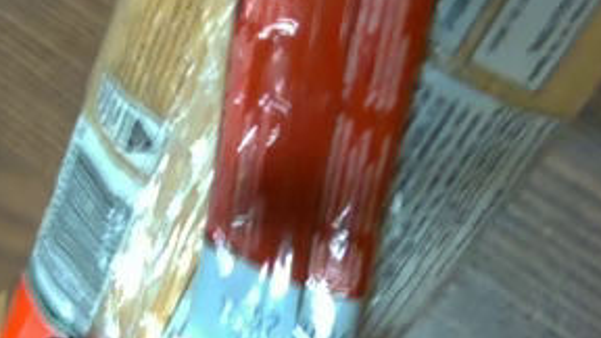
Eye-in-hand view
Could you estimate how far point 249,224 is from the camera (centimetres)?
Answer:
11
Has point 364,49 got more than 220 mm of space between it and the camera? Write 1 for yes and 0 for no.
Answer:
0
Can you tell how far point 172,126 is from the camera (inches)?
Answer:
5
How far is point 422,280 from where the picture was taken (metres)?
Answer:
0.12
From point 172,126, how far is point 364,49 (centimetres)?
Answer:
4
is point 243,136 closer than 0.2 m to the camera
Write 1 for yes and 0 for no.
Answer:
1
